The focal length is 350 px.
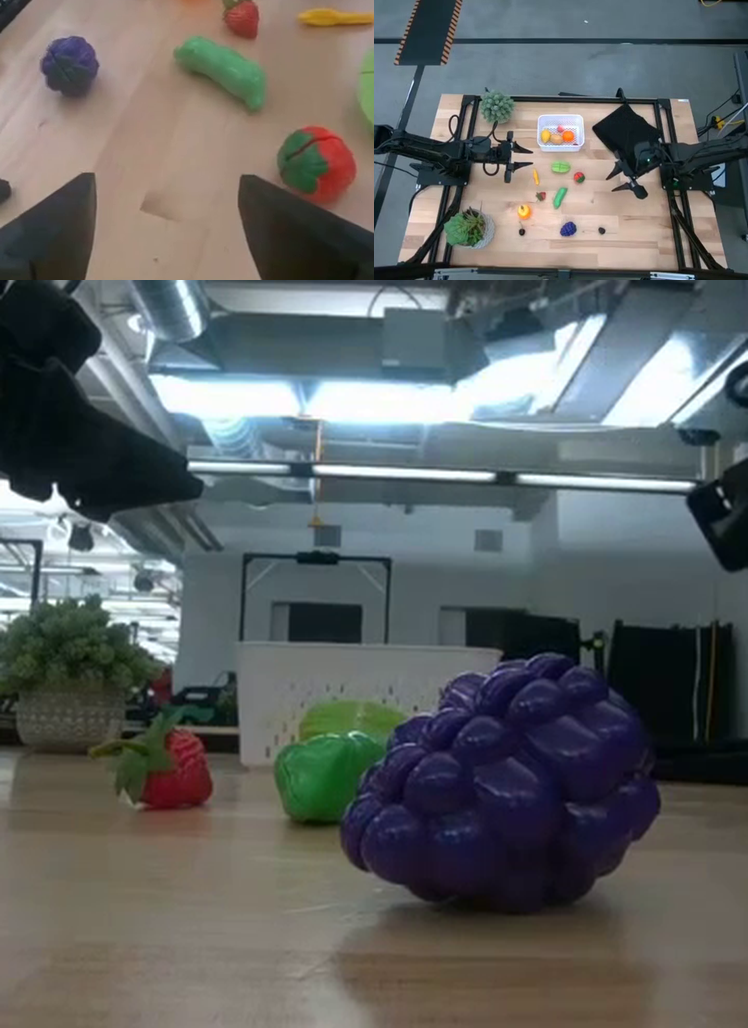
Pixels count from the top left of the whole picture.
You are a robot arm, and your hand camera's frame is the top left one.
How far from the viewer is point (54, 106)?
300 millimetres

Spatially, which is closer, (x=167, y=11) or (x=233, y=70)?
(x=233, y=70)

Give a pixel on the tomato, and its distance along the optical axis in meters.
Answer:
[317, 164], 0.219 meters

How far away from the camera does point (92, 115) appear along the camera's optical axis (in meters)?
0.292

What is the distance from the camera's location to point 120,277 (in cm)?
21.3

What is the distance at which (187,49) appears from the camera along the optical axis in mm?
305

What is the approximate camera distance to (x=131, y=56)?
337mm

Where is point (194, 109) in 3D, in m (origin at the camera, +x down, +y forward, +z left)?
(-0.025, 0.295, -0.005)

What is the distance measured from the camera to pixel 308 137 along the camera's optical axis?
0.747 feet

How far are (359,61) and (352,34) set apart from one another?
3.7 cm

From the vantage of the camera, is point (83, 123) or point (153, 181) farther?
point (83, 123)

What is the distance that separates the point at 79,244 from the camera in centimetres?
8.0

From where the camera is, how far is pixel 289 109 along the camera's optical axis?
11.56 inches

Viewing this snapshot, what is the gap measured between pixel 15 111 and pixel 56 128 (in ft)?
0.159

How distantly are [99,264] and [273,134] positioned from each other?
0.157 meters

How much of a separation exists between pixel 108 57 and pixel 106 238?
182mm

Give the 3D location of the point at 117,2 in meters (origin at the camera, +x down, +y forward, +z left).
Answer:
(-0.156, 0.393, 0.080)
